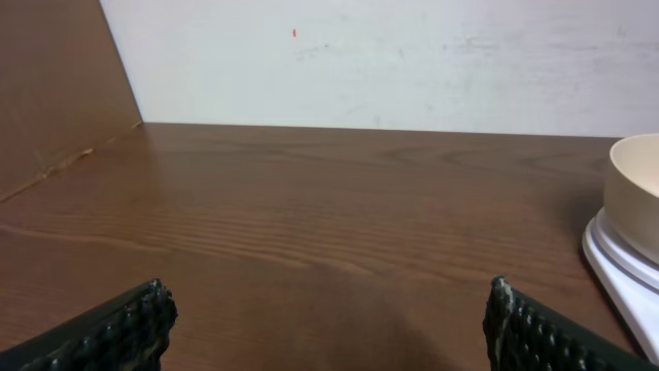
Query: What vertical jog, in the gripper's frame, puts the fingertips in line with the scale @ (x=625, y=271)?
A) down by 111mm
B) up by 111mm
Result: A)
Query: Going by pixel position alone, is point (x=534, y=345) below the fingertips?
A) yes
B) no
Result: A)
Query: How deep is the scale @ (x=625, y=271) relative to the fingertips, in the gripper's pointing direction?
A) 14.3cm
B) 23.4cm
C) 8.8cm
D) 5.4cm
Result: A)
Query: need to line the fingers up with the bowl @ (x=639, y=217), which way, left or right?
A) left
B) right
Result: B)
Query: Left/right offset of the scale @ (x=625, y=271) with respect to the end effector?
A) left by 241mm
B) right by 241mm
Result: B)
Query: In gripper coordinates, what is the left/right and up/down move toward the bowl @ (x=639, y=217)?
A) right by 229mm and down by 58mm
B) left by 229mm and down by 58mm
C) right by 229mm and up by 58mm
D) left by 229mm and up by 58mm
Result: A)
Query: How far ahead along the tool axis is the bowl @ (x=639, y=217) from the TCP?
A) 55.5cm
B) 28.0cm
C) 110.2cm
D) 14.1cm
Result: D)
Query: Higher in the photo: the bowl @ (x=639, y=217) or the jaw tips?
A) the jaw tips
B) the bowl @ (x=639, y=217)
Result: B)
